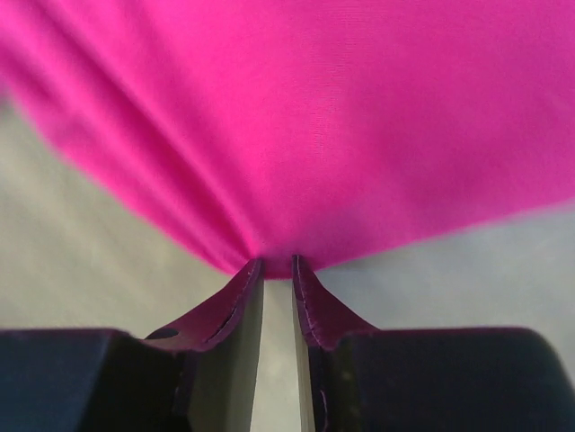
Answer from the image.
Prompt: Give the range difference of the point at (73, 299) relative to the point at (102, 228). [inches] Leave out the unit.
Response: 1.5

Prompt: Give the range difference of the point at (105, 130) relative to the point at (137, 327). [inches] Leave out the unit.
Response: -2.8

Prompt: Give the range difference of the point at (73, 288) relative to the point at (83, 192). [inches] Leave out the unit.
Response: 1.7

